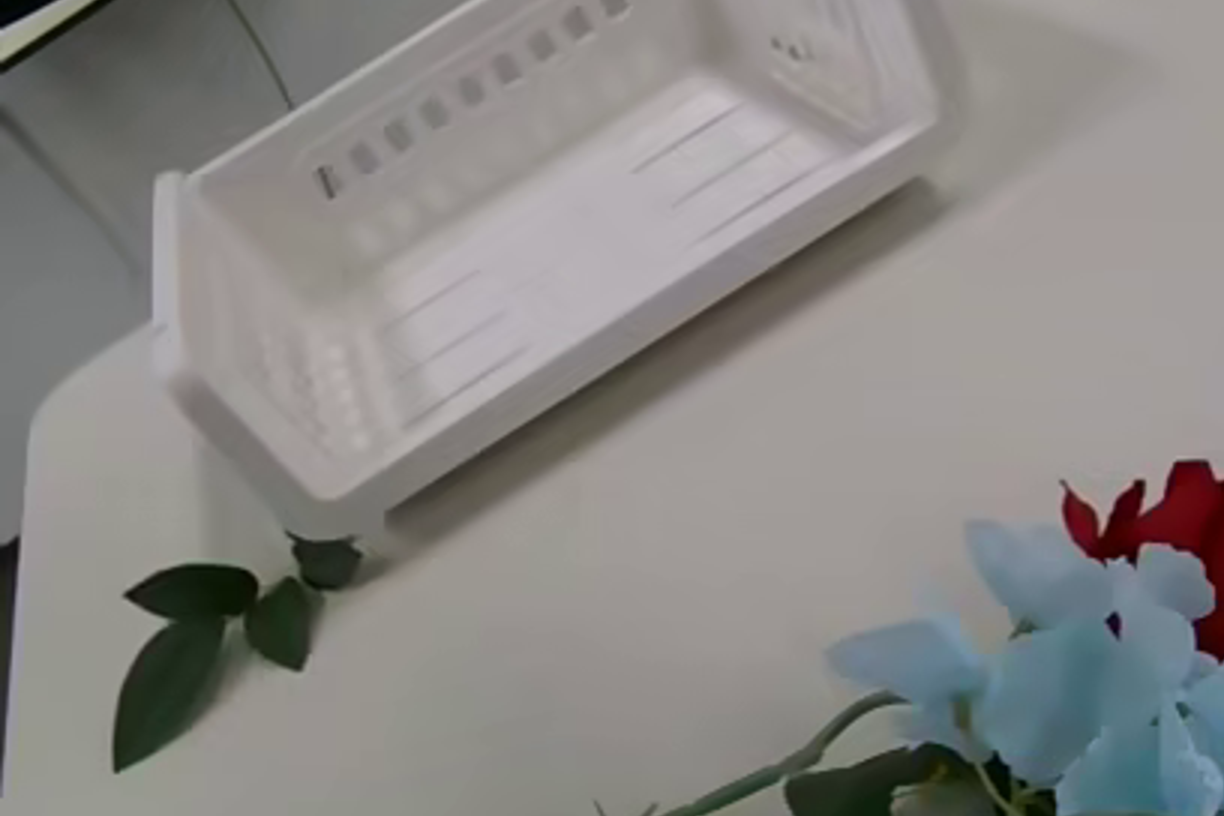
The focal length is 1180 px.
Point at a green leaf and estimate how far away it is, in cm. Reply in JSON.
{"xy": [172, 679], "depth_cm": 52.4}
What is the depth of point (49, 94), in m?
1.959
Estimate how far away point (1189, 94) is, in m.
0.530
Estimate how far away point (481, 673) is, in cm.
45.8
